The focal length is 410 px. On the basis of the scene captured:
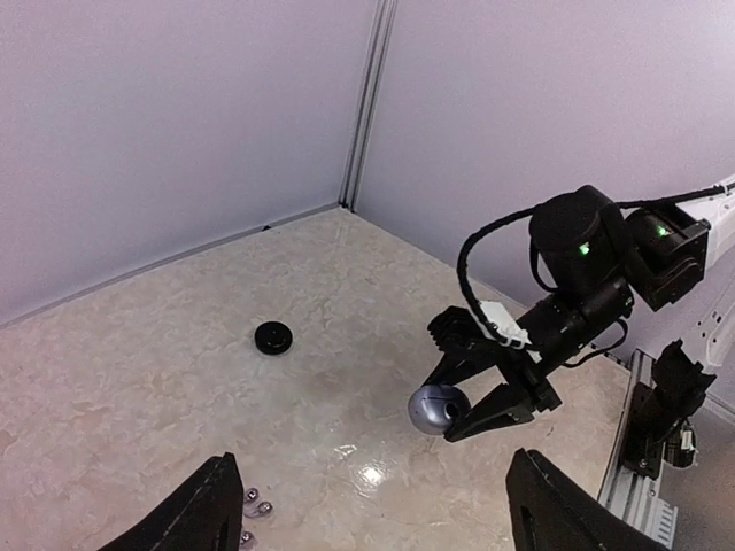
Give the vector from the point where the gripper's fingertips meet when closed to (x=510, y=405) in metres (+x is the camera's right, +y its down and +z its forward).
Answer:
(0.113, 0.054, 0.209)

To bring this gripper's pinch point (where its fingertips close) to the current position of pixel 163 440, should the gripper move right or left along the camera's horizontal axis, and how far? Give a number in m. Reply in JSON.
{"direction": "left", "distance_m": 0.215}

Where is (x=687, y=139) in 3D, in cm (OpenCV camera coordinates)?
(52.4, -22.5, 49.7)

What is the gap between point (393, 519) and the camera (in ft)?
1.14

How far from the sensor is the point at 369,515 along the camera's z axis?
346 mm

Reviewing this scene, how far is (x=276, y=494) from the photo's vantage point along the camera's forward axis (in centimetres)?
34.7

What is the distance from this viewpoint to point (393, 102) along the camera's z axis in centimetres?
83.0

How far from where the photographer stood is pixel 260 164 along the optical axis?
2.383 ft

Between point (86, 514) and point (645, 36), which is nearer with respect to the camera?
point (86, 514)

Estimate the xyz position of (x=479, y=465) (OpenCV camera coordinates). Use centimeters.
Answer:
(12.6, 21.5, 41.6)

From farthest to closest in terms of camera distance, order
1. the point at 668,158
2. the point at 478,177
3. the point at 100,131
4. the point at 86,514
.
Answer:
1. the point at 478,177
2. the point at 668,158
3. the point at 100,131
4. the point at 86,514

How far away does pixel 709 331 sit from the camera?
1.280 feet

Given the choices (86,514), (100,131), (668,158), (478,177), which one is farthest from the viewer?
(478,177)

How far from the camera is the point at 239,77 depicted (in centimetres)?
59.1

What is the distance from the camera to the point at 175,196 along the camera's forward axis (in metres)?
0.61

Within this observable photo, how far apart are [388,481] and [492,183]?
588 millimetres

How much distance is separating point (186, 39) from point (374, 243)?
51.0 cm

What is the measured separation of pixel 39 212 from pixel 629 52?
0.94 meters

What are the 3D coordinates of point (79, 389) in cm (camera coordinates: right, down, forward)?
(-33.8, 13.3, 37.8)

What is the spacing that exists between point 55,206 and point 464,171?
0.73 m

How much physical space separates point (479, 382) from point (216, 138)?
0.56 m

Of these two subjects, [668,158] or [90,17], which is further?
[668,158]

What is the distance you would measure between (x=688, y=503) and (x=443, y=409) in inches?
16.76

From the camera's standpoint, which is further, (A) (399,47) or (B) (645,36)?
(A) (399,47)

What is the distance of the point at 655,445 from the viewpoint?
1.467 ft

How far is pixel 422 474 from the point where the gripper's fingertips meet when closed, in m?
0.35

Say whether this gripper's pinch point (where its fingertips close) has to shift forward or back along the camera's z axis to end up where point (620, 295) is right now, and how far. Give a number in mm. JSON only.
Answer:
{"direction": "forward", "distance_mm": 192}
